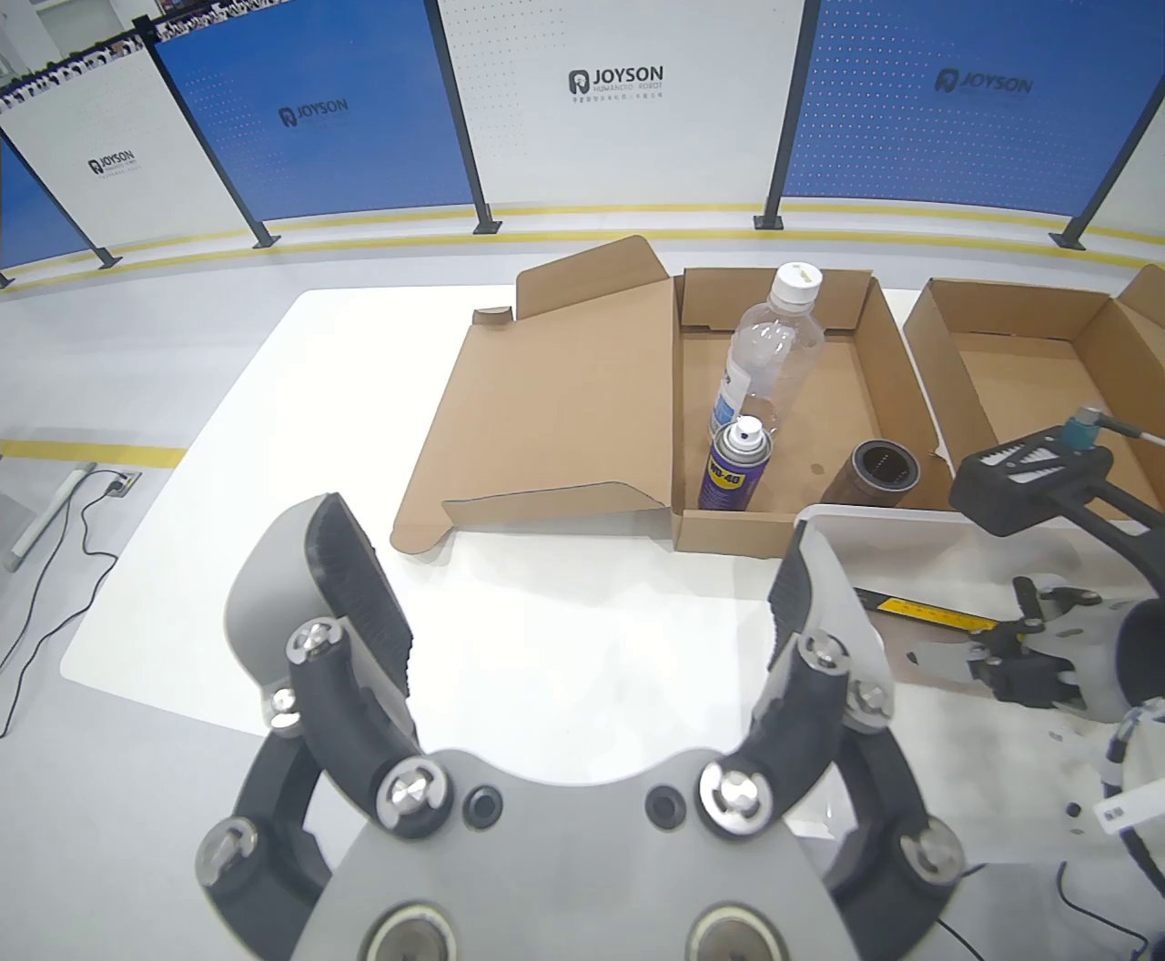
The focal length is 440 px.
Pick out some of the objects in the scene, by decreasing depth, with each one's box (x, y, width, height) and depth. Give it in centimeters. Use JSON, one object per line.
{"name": "open cardboard box", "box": [391, 237, 558, 320], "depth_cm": 43.4}
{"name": "dark brown cylindrical container", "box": [820, 439, 100, 68], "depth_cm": 34.8}
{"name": "yellow black utility knife", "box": [855, 588, 143, 44], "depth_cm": 34.0}
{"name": "blue spray can", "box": [698, 416, 75, 95], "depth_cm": 31.6}
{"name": "clear plastic bottle", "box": [710, 262, 114, 174], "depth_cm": 31.2}

